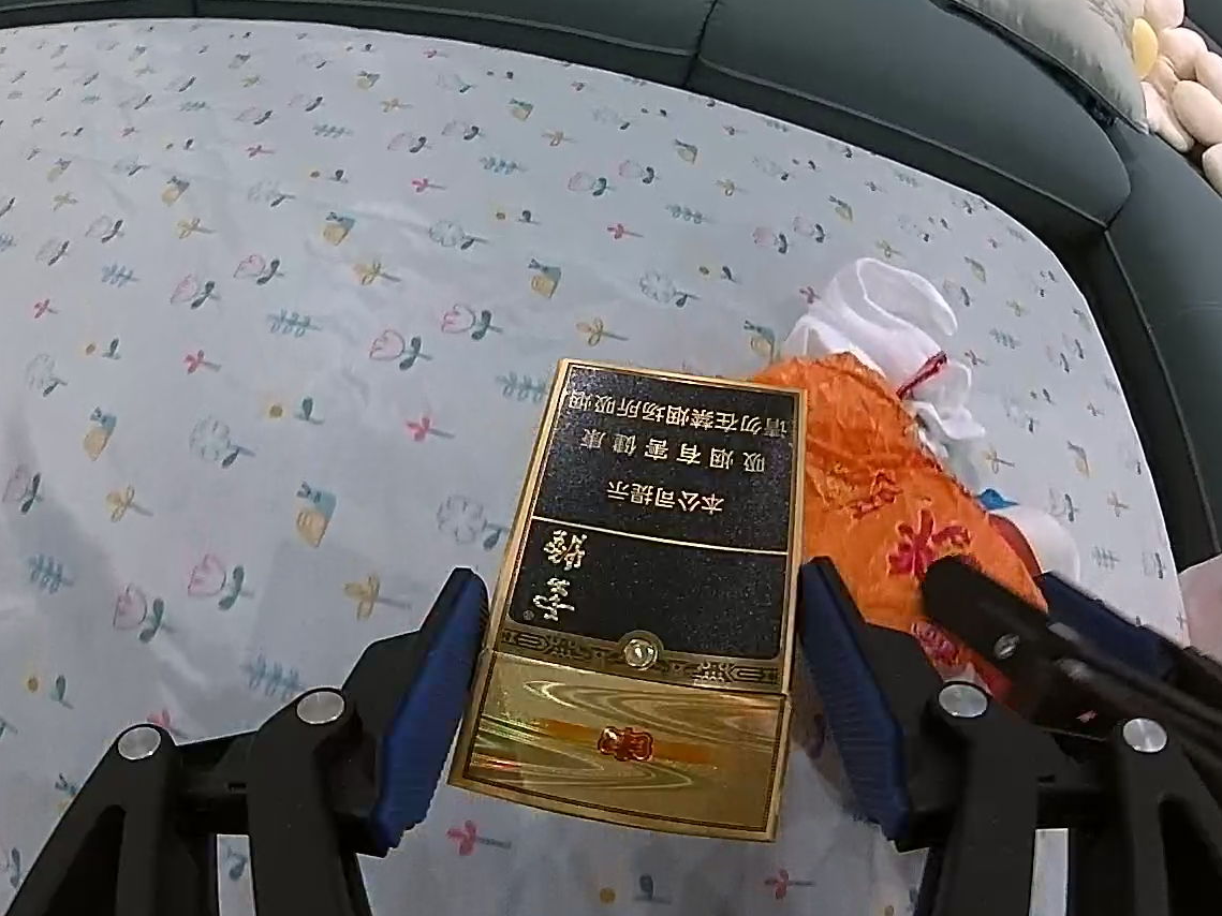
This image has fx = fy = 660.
Of the black-and-gold rectangular cigarette box and the white cloth at (881, 313), the one in front from the camera's view is the black-and-gold rectangular cigarette box.
In reality, the black-and-gold rectangular cigarette box is 53 millimetres wide.
